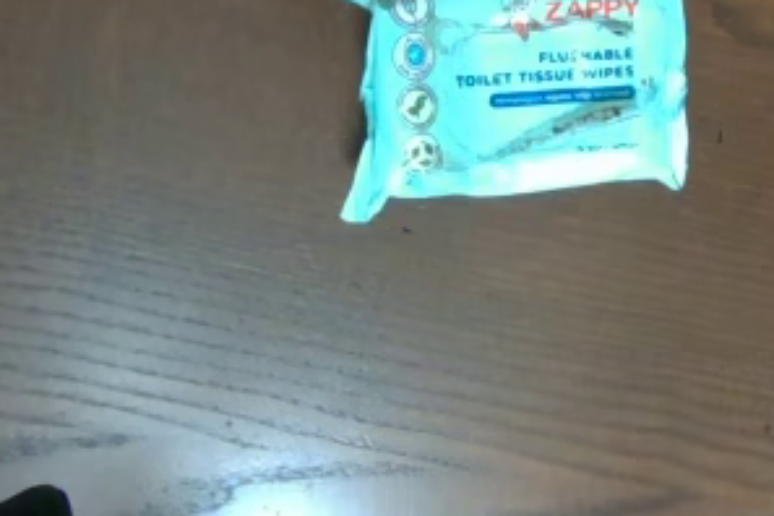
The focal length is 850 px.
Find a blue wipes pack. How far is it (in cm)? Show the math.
Location: (525, 92)
Edges: (363, 100), (685, 70)
Size in the image = sqrt((685 - 363)^2 + (100 - 70)^2) = 323 px
Physical size: about 10.9 cm
Depth = focal length * physical size / size in the image = 850 * 10.9 / 323 = 28.7 cm
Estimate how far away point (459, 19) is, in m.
0.27
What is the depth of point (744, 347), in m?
0.34
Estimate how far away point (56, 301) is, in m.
0.28
